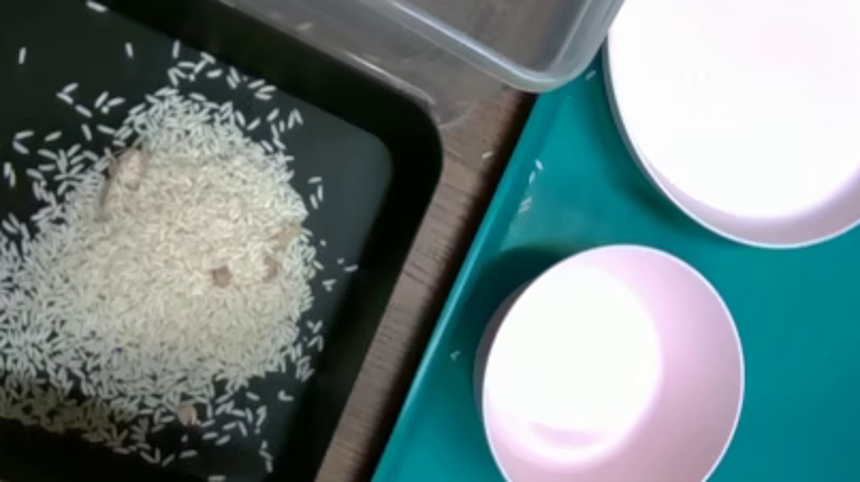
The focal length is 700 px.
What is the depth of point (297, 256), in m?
0.298
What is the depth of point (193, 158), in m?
0.284
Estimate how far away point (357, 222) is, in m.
0.303
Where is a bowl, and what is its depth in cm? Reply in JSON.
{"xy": [613, 350], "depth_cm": 32.6}
